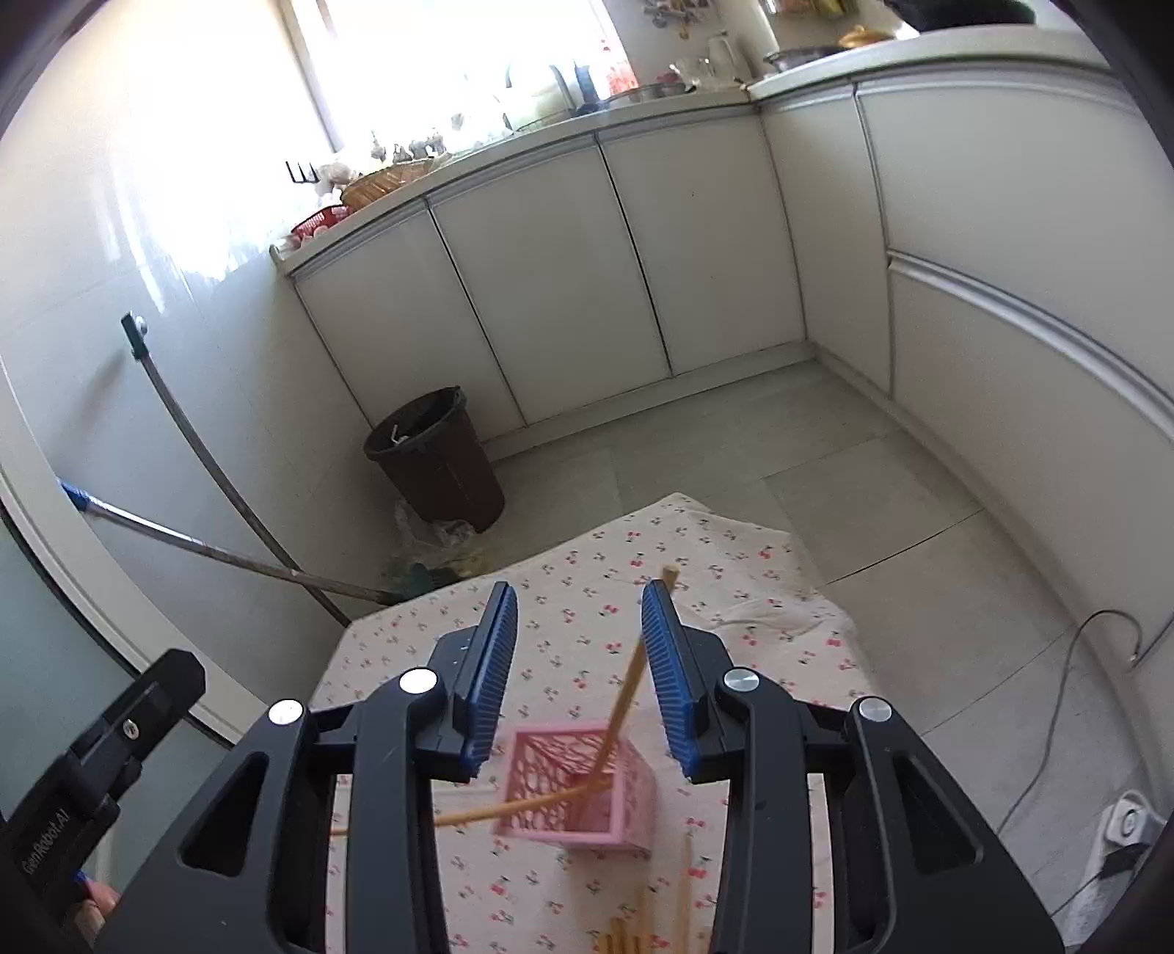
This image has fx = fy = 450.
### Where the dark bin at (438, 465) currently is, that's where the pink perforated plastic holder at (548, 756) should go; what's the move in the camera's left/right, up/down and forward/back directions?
Left by 27.6cm / up by 21.9cm / forward by 66.4cm.

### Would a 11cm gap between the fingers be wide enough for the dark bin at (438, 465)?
Nope.

